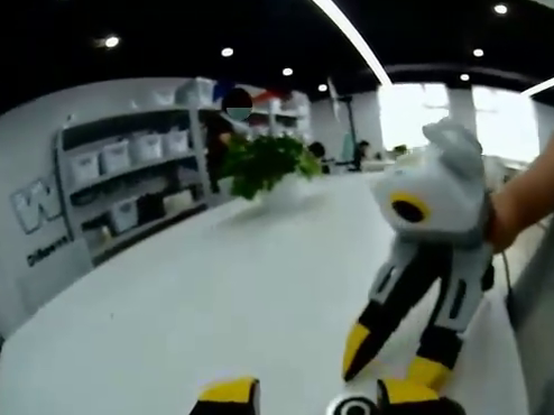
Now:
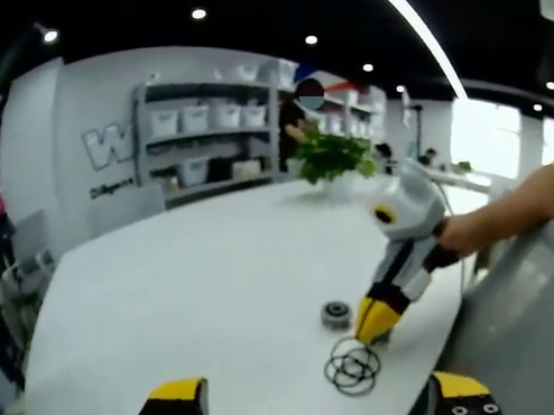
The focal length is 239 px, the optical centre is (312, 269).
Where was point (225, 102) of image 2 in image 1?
[146, 133]
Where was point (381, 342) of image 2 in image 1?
out of view
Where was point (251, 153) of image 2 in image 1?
[181, 183]
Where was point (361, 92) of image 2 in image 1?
[284, 98]
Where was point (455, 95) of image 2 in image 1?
[379, 83]
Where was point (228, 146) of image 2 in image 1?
[155, 181]
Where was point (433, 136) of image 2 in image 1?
[363, 127]
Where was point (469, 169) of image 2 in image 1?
[405, 152]
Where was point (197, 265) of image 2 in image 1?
[119, 348]
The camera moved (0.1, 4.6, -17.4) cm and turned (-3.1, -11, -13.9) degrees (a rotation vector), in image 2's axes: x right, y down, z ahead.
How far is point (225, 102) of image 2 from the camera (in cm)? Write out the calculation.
Match in image 1: (146, 133)
Lens distortion: too large to triangulate
Depth by eye ≈ 216.6 cm
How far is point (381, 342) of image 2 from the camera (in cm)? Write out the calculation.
Match in image 1: out of view, so can't triangulate
Depth by eye ≈ 28.1 cm
